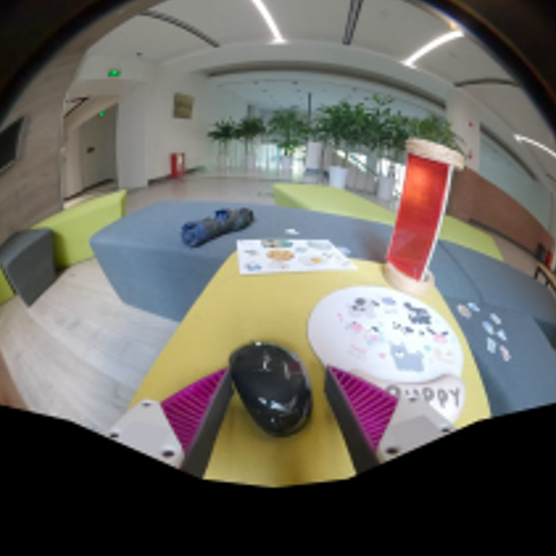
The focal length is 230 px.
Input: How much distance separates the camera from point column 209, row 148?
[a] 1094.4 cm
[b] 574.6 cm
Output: b
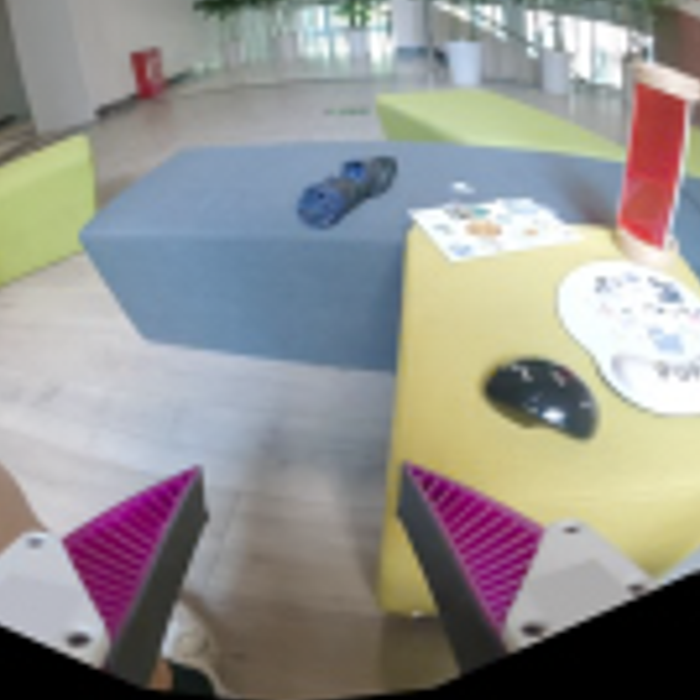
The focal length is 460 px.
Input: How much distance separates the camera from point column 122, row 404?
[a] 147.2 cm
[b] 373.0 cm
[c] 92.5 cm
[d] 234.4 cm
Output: c
